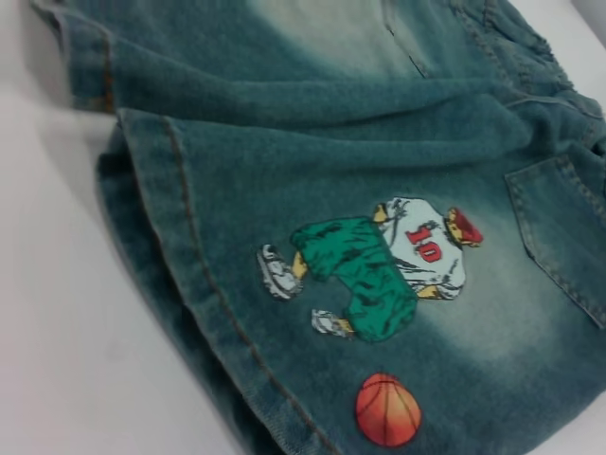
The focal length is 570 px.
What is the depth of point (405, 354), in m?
0.246
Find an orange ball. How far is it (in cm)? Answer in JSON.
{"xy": [387, 409], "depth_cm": 22.4}
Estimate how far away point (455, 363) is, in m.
0.262
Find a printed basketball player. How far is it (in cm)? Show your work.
Pixel: (387, 264)
Opposite edges: (360, 218), (395, 332)
Size in pixels = sqrt((395 - 360)^2 + (332 - 218)^2) = 119 px
Actual size: about 5.8 cm
Distance = focal length * actual size / size in pixels = 570 * 5.8 / 119 = 27.8 cm
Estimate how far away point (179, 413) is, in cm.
17.7
